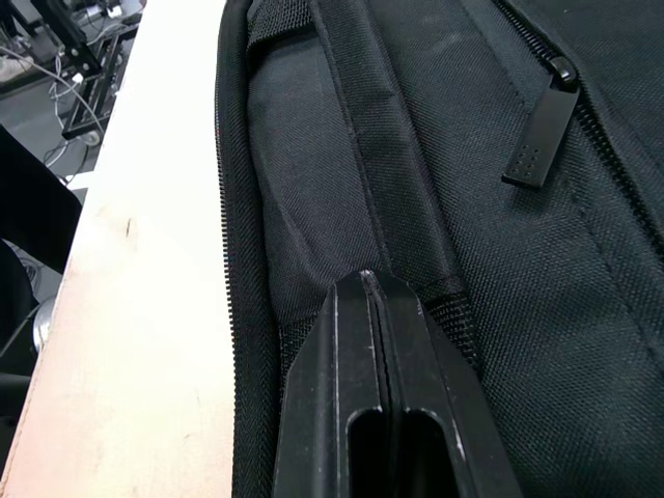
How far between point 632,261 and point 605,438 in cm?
3.7

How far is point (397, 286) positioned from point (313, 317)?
2.9 centimetres

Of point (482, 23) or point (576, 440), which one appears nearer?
point (576, 440)

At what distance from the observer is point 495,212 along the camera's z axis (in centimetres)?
9.9

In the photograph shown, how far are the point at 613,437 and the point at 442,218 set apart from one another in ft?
0.182

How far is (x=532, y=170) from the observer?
9.6cm

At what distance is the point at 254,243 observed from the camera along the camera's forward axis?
0.111 metres

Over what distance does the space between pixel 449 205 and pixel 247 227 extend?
0.054m

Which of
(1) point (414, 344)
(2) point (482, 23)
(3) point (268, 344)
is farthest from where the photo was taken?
(2) point (482, 23)

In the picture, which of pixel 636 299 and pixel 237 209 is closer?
pixel 636 299

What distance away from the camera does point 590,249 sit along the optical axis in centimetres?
9.0

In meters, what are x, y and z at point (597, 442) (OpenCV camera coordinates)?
(0.050, 0.037, 0.075)

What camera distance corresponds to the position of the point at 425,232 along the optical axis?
9.9 cm

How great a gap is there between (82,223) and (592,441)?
23.1 centimetres

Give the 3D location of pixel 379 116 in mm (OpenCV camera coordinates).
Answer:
(13, -36, 116)

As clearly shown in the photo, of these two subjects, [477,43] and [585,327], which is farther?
[477,43]

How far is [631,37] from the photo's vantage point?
0.119 meters

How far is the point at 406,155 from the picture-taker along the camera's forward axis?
0.109 meters

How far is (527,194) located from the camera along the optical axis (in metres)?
0.099

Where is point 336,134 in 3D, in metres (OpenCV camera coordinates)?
(0.001, -0.032, 0.120)

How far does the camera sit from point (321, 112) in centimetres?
12.7

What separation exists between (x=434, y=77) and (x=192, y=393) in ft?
0.410

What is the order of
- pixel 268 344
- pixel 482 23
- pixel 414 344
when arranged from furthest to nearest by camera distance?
pixel 482 23 → pixel 268 344 → pixel 414 344
